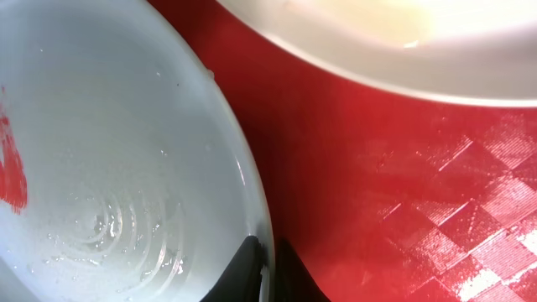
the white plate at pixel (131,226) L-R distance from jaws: left by 5cm
